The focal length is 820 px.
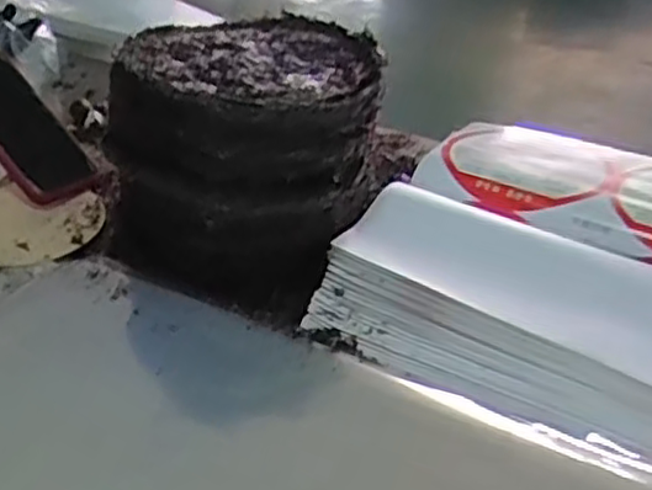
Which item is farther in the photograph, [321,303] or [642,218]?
[642,218]

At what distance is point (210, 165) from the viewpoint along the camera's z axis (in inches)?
22.66

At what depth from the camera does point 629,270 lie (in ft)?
2.154

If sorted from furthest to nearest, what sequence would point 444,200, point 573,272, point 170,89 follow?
point 444,200 → point 573,272 → point 170,89

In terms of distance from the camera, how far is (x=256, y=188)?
582 millimetres

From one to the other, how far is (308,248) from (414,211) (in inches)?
4.04

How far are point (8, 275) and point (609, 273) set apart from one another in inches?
18.81

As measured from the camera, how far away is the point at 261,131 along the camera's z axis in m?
0.569

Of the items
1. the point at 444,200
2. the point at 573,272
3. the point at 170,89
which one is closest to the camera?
the point at 170,89

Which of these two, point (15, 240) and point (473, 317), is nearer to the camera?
point (473, 317)

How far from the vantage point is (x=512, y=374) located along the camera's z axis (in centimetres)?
57.0

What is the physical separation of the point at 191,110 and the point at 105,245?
0.177 metres

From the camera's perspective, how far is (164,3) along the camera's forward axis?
1.375 meters

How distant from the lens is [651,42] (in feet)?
7.915

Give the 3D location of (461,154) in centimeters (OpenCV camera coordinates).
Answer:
(12.5, -8.3, 77.1)

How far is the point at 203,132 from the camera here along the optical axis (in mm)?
571

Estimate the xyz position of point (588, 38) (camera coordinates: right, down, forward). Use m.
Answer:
(0.685, -0.539, 2.229)

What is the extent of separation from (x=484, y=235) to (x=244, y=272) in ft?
0.634

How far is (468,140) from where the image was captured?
787 millimetres

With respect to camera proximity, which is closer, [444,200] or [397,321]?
[397,321]

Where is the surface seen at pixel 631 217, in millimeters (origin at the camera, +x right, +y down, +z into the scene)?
(249, -22, 690)

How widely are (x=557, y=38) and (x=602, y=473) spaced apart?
1923 mm
